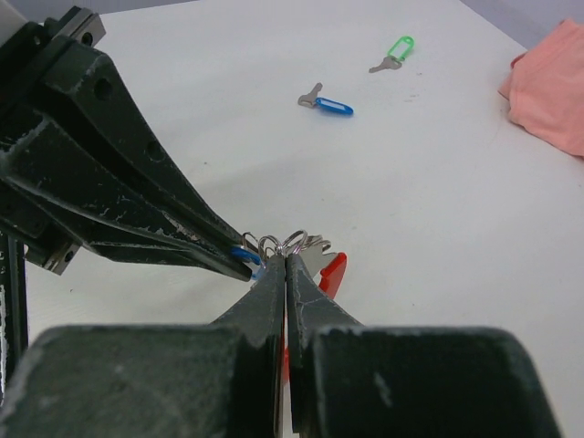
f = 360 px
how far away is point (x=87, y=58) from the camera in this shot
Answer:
115 millimeters
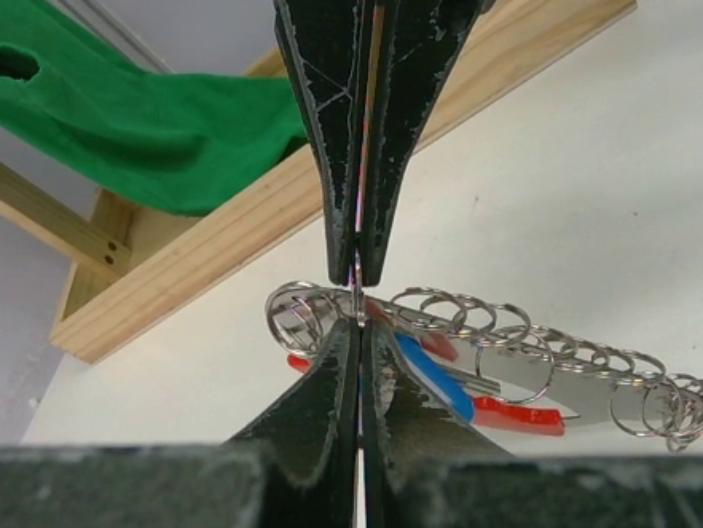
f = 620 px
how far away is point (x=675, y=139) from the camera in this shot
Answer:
333 millimeters
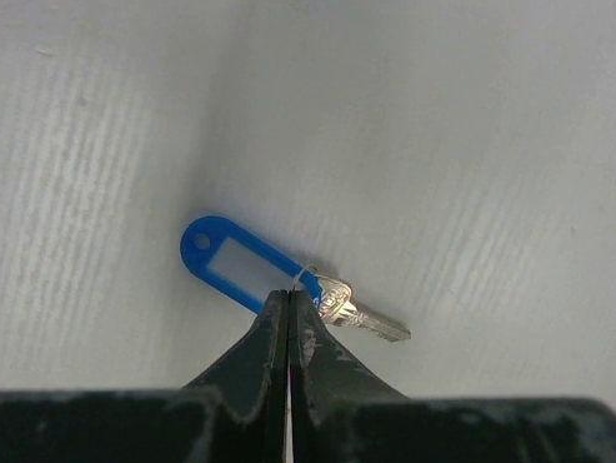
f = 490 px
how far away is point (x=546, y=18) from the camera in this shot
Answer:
164 millimeters
